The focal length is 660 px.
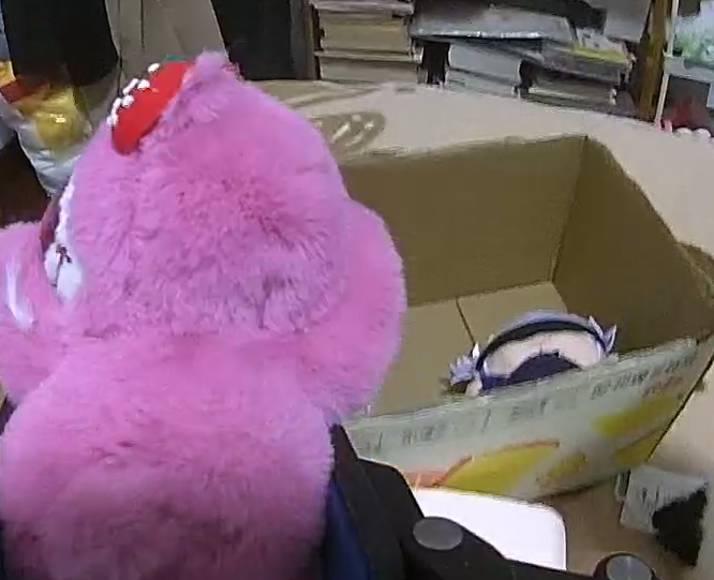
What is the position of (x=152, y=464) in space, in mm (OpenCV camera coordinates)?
(-25, 22, 79)

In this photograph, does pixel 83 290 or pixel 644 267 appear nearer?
pixel 83 290

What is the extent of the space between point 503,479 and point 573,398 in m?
0.060

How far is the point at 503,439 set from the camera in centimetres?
25.2

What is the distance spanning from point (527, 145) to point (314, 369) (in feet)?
0.902

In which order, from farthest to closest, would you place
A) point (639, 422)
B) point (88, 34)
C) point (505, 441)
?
point (88, 34)
point (639, 422)
point (505, 441)

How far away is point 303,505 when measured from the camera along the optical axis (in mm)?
89

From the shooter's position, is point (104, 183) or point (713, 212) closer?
point (104, 183)

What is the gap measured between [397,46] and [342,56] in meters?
0.107

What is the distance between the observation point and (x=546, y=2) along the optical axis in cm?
115.6

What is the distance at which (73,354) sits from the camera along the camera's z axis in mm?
88

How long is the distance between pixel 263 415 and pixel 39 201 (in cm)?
140.5

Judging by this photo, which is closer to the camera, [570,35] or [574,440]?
[574,440]

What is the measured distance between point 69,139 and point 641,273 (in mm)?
1090

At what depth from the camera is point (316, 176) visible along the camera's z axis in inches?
3.75

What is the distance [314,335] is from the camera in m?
0.097

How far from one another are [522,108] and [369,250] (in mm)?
568

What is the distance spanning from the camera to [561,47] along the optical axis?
3.795 feet

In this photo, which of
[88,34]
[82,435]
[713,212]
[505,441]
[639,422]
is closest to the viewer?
[82,435]

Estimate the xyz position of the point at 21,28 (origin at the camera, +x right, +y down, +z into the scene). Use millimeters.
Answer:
(-542, -442, 941)

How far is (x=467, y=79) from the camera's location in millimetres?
1222

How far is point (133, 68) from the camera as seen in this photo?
111.2 centimetres

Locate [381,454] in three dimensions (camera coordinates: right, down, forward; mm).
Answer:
(11, 59, 237)
